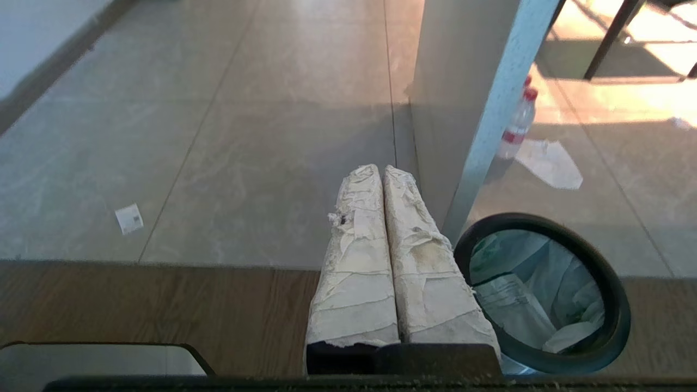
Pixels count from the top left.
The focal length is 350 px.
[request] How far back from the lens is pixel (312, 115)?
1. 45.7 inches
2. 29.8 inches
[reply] 1. 45.7 inches
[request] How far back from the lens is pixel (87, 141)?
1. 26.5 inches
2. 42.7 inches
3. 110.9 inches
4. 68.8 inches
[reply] 2. 42.7 inches
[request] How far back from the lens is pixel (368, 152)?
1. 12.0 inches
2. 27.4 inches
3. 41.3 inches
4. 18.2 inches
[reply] 3. 41.3 inches
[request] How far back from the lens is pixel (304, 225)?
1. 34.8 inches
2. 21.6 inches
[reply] 1. 34.8 inches
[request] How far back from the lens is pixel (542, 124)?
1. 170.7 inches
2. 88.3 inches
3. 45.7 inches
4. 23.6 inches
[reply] 3. 45.7 inches
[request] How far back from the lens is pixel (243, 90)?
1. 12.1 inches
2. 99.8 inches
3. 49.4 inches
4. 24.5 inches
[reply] 3. 49.4 inches
